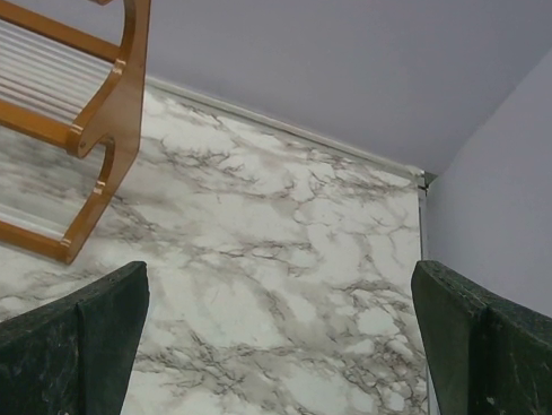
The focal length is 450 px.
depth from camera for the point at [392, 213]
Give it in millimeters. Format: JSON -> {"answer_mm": 683}
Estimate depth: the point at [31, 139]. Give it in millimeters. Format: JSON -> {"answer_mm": 572}
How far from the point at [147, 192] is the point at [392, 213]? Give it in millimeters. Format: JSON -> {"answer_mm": 361}
